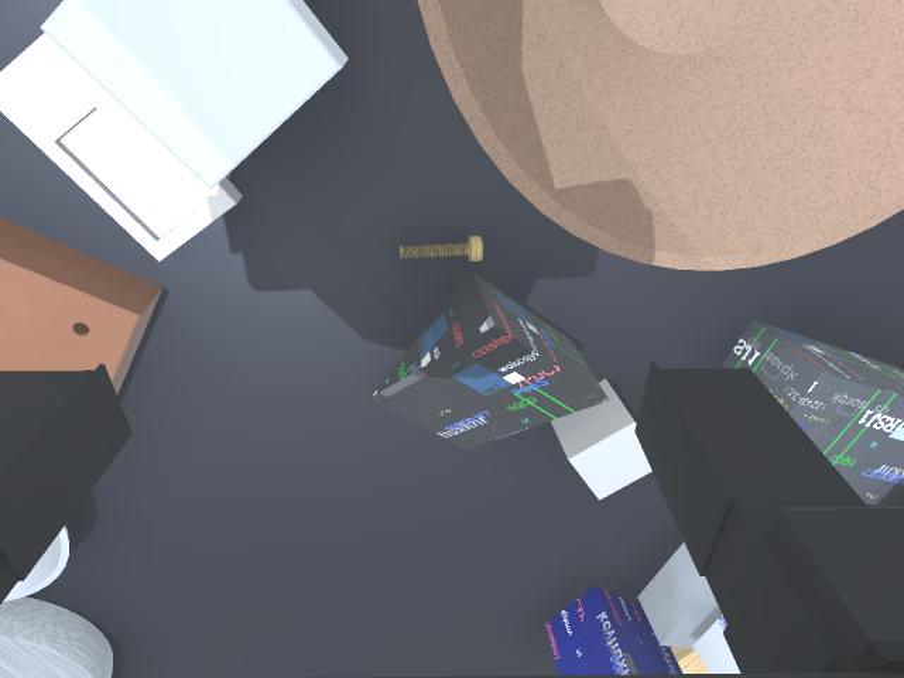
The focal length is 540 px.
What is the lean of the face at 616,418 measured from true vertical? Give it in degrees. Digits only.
0
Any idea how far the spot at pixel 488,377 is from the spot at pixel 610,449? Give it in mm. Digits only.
69
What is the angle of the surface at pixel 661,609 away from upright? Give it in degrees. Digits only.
0
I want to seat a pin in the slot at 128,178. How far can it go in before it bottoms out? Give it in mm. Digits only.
3
